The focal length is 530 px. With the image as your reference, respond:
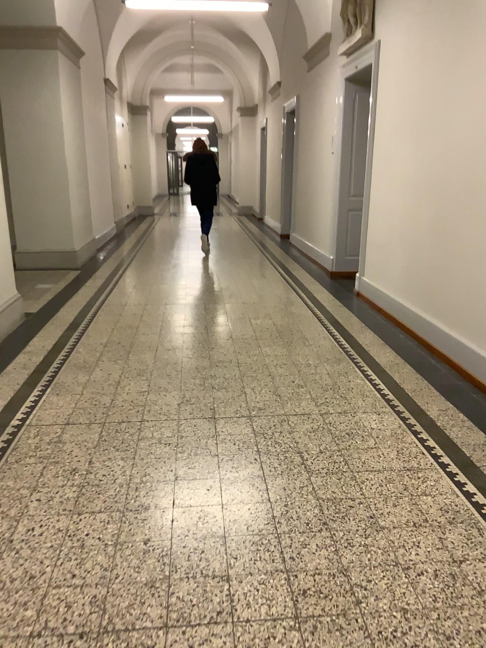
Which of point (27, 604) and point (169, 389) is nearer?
point (27, 604)

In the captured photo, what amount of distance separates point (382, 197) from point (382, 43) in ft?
4.41

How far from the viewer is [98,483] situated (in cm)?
232

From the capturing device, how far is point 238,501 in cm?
220

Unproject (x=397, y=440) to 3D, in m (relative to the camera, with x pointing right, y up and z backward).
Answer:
(0.78, -0.62, -2.68)

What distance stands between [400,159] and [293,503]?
3.41 m

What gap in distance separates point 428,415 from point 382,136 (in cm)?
280

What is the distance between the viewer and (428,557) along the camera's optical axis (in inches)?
74.4

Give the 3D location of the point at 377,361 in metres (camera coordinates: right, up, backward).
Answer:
(0.94, -0.31, -3.72)

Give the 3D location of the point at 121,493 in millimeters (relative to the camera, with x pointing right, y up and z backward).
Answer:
(-506, -743, -2248)

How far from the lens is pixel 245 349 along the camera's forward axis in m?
3.99

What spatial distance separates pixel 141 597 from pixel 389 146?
4.15 m

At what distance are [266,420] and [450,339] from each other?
156 cm

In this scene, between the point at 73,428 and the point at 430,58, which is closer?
the point at 73,428

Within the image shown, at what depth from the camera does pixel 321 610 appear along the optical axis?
5.49 feet

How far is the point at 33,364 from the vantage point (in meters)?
3.66

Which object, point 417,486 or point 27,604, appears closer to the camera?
point 27,604

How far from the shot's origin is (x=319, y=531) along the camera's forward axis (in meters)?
2.02

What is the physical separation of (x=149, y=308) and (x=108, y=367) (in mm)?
1423

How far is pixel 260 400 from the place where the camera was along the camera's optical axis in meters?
3.15

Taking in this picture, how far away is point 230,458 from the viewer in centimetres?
253

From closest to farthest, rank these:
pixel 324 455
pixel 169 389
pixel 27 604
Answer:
pixel 27 604 → pixel 324 455 → pixel 169 389

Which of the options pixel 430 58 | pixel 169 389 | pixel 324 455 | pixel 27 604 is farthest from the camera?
pixel 430 58
